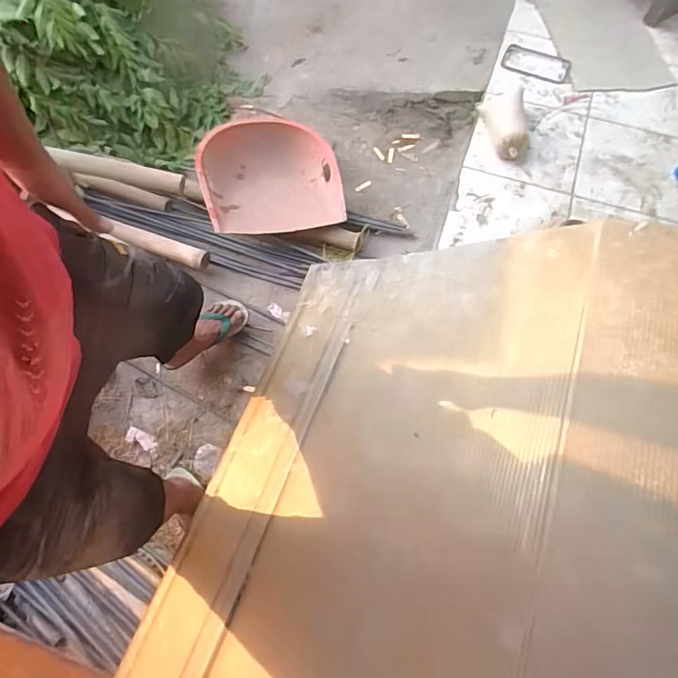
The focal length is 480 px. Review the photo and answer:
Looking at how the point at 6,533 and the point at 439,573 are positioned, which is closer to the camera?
the point at 6,533

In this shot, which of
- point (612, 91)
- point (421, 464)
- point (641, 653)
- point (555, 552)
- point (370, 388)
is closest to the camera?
point (641, 653)

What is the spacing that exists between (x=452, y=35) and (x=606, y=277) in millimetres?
1357

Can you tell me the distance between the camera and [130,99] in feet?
5.190

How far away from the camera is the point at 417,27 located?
1.709m

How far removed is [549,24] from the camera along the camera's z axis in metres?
1.581

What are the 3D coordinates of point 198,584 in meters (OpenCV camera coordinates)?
(-0.229, 0.400, 0.791)

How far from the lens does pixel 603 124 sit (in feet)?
4.626

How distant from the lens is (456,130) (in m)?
1.579

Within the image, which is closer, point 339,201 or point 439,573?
point 439,573

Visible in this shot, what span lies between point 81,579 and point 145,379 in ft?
1.636

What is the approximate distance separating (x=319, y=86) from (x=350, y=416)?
136.5 centimetres

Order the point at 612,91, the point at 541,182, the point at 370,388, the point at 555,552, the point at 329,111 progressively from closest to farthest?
the point at 555,552 → the point at 370,388 → the point at 541,182 → the point at 612,91 → the point at 329,111

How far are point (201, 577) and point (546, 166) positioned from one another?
52.26 inches

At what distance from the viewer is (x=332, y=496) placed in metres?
0.715

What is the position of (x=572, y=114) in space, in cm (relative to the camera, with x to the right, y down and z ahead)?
(70.4, -67.5, 142.0)

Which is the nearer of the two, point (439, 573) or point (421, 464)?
point (439, 573)

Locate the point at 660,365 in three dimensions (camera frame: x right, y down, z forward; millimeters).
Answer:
(384, 31, 575)

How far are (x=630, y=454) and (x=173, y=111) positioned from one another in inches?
65.67

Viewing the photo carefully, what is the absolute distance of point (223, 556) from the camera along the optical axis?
2.561 ft

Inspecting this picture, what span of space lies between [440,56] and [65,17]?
120.5 centimetres

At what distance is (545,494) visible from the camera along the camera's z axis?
548mm

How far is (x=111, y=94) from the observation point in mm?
1562
